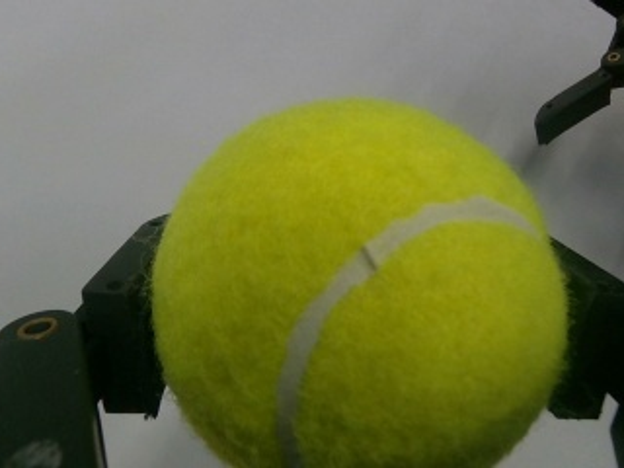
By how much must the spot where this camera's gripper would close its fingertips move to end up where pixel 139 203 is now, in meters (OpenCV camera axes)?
(-0.086, -0.016, 0.086)

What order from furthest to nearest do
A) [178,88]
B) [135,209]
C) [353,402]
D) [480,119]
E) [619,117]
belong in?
1. [619,117]
2. [480,119]
3. [178,88]
4. [135,209]
5. [353,402]

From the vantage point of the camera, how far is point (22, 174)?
186 millimetres

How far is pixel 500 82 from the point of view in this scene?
0.982 feet

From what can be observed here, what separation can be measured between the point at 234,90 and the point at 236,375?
8.60 inches

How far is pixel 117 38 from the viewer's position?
0.742 ft

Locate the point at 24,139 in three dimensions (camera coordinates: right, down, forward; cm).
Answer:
(-13.6, -4.5, 19.2)

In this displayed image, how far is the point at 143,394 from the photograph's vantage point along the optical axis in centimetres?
7.5

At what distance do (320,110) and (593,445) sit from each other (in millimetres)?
254

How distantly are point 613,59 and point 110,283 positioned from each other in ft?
0.837

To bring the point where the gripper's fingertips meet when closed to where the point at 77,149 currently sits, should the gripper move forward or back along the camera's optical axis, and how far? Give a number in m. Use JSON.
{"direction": "forward", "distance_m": 0.086}

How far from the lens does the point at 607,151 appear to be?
30.5 centimetres

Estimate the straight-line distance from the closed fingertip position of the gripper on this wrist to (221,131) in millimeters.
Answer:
137

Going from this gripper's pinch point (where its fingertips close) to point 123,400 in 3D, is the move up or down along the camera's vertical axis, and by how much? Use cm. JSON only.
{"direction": "down", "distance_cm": 2.8}

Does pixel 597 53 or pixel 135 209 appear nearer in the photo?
pixel 135 209

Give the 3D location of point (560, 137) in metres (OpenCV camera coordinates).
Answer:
(0.169, -0.066, 0.296)

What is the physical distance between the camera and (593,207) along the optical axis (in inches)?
11.14

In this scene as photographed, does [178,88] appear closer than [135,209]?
No

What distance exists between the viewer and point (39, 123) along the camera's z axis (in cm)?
19.7

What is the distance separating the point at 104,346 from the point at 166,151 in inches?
6.19

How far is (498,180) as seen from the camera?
0.162 feet

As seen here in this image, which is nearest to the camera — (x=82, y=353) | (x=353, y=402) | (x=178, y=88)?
(x=353, y=402)

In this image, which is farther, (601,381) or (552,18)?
(552,18)

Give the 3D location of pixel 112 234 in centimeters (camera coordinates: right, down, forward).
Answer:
(-9.2, 0.0, 18.9)

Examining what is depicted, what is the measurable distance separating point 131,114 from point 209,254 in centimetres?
19.8

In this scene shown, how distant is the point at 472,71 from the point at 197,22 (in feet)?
0.607

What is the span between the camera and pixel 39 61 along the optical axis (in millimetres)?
208
